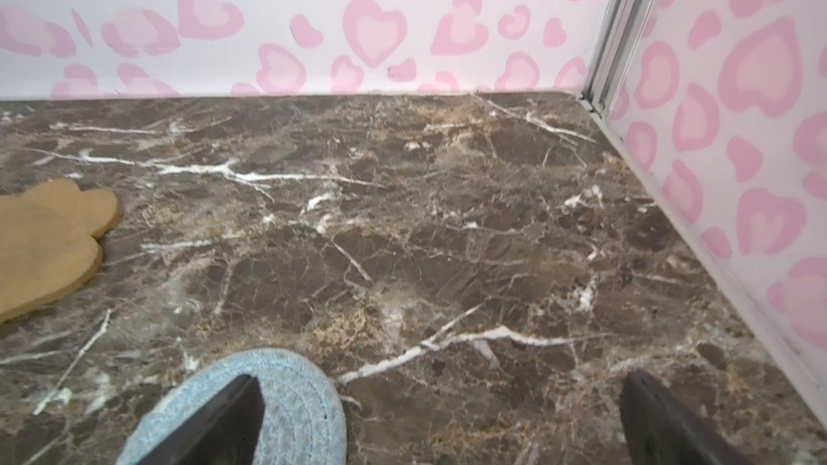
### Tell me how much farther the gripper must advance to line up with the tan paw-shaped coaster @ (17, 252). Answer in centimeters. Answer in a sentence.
Measured along the approach axis, the fingertips are short of the tan paw-shaped coaster @ (17, 252) by 14 centimetres.

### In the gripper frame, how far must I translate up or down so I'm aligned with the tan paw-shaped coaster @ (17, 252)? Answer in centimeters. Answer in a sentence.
In the tool frame, the vertical correction needed to align with the tan paw-shaped coaster @ (17, 252) is 6 centimetres down.

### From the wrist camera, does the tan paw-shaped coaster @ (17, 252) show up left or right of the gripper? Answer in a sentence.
With the gripper as reference, the tan paw-shaped coaster @ (17, 252) sits to the left.

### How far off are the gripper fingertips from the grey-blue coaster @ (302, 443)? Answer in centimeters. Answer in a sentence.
From the fingertips, the distance to the grey-blue coaster @ (302, 443) comes to 13 centimetres.

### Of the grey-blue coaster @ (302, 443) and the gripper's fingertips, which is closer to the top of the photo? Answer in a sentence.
The gripper's fingertips are closer to the top edge than the grey-blue coaster @ (302, 443).

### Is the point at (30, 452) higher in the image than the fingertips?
No.

